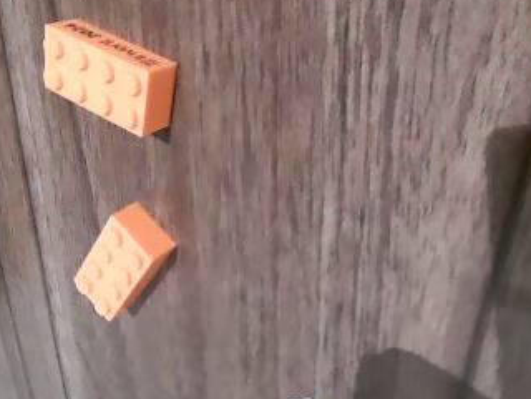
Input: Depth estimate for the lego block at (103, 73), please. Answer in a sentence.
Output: I'd estimate 14 cm.
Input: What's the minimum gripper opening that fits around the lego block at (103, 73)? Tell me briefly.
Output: Approximately 2 cm.
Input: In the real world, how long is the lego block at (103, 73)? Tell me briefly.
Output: Approximately 4 cm.
